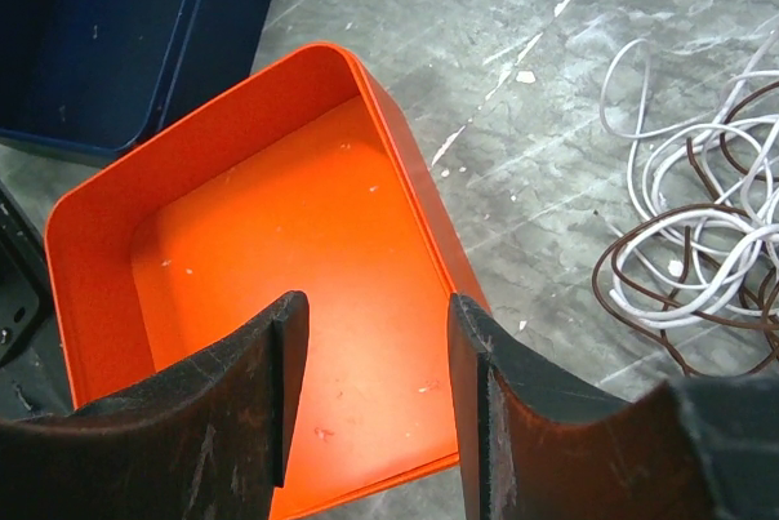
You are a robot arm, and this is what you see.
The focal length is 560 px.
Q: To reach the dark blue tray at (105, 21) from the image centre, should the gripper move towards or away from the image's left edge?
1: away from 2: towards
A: 2
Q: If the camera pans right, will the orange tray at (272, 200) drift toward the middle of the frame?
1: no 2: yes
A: 1
